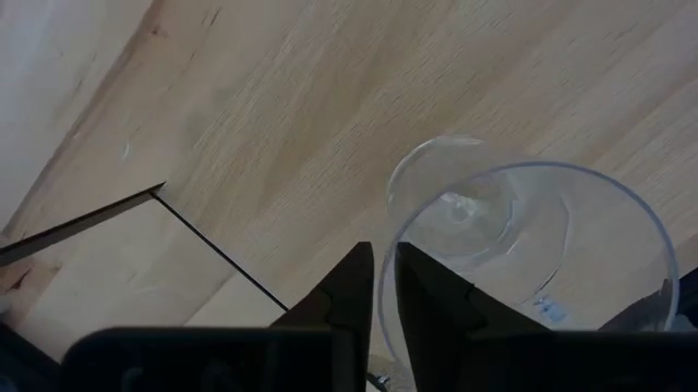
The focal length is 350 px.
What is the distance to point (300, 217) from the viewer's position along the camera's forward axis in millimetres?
181

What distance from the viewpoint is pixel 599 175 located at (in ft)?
0.531

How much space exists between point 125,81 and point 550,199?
0.244m

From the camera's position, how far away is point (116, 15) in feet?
0.659

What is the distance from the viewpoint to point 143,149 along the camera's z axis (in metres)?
0.223

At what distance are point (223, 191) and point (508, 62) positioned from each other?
147mm

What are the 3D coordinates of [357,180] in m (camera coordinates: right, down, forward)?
(0.003, -0.009, 0.173)

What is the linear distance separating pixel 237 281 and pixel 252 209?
0.089 meters

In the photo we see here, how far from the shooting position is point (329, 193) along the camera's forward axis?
17.6 centimetres

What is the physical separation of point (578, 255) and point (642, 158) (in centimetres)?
5.2

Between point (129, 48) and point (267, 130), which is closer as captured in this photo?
point (267, 130)

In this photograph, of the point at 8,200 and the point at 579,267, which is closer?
the point at 579,267

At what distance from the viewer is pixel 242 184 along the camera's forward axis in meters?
0.177

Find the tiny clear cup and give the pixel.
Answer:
[524, 250]

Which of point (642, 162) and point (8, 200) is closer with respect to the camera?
point (642, 162)

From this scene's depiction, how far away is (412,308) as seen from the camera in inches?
3.27

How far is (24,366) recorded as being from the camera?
0.274 m

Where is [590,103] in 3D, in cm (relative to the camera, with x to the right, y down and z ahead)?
(10.5, -4.2, 15.4)
